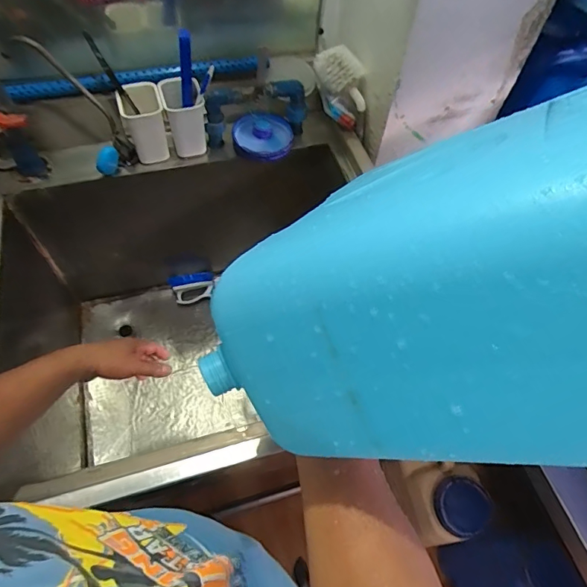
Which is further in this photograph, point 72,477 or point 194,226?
point 194,226

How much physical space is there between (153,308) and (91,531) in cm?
85.7

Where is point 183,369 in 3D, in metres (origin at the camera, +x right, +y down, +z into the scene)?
(-0.260, 0.179, 1.054)

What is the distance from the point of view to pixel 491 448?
0.25 metres

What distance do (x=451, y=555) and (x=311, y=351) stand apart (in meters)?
1.10

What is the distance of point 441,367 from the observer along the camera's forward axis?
234 mm

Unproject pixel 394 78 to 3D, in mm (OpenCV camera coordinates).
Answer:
(168, -357, 742)

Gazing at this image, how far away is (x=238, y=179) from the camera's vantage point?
916 mm

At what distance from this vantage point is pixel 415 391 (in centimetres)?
24.7

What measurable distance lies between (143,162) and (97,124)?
0.332 ft

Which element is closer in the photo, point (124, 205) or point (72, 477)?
point (72, 477)

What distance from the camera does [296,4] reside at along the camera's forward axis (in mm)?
885

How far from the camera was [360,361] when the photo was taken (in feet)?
0.84

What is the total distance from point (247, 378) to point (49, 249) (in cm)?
81.8

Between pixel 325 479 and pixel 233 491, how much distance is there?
34.07 inches

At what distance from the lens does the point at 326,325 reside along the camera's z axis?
0.843 ft

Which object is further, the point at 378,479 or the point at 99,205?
the point at 99,205

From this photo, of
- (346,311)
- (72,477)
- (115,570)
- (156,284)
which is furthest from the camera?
(156,284)

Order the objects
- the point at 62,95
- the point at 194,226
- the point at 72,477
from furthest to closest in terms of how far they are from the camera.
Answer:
the point at 194,226
the point at 62,95
the point at 72,477

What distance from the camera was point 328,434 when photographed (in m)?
0.30

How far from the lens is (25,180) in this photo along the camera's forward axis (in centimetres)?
80.4

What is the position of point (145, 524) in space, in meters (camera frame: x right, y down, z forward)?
(-0.127, 0.198, 0.383)

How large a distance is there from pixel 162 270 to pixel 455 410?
95.8 cm
